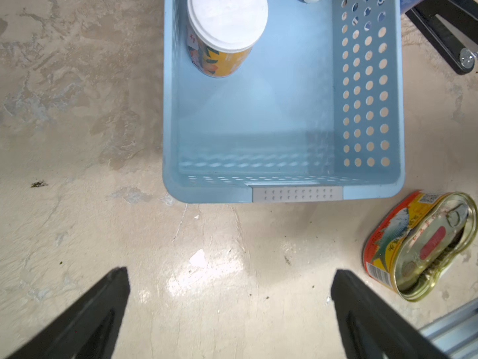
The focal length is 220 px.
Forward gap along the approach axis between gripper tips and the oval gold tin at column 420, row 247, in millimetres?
122 millimetres
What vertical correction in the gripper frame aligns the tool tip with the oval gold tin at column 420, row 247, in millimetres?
down: 116 millimetres
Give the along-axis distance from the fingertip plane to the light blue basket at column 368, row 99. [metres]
0.177 metres
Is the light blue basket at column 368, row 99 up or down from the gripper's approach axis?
up
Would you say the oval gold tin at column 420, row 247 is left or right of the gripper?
right
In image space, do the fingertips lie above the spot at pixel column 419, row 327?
yes
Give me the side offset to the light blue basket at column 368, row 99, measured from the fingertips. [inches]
right: 5.6 inches
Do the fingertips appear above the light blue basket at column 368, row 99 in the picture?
no
